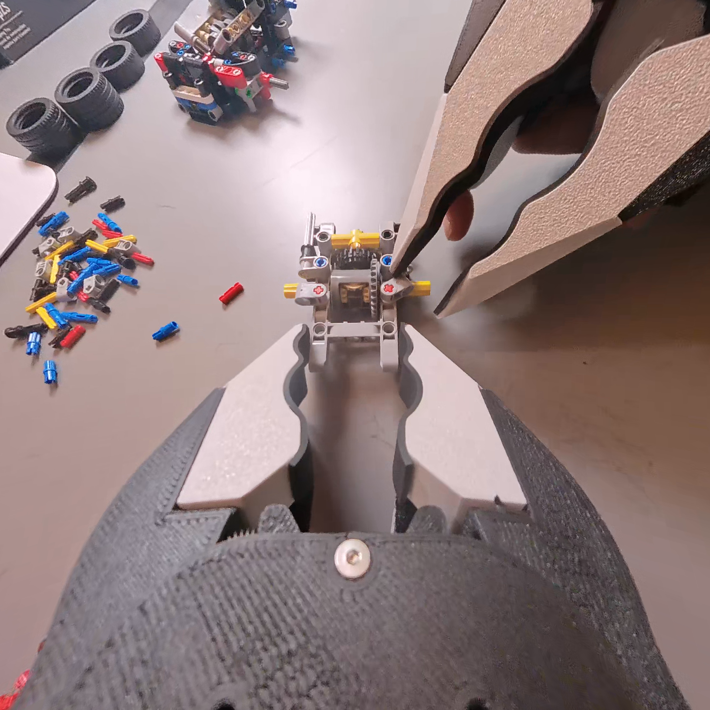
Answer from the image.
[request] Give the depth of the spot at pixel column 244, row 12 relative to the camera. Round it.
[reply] About 21 centimeters.
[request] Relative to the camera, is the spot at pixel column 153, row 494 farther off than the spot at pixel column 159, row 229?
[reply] Nope.
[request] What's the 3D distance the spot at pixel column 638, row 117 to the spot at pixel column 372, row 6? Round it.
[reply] About 29 centimeters.
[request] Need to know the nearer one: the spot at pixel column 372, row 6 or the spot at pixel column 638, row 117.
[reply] The spot at pixel column 638, row 117.
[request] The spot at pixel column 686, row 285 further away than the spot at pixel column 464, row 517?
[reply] Yep.
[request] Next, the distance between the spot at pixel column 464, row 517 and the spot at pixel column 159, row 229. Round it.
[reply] About 25 centimeters.
